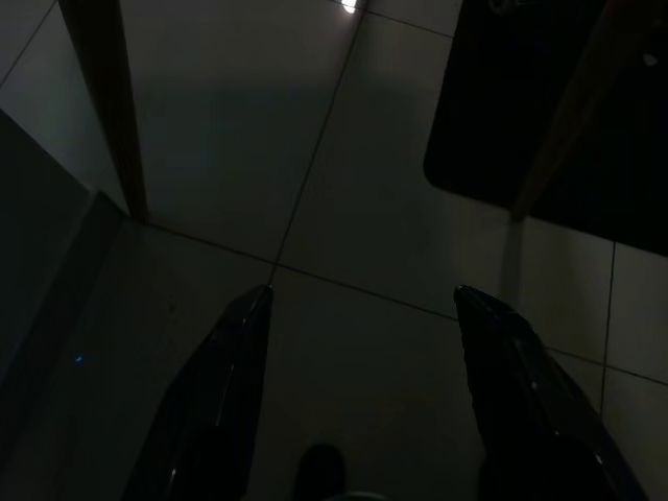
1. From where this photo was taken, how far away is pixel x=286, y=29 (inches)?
35.7
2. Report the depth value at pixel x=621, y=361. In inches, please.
28.8
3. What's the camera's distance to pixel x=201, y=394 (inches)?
2.8
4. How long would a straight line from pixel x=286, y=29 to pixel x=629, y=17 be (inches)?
26.6
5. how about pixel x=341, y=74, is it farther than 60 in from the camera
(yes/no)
No
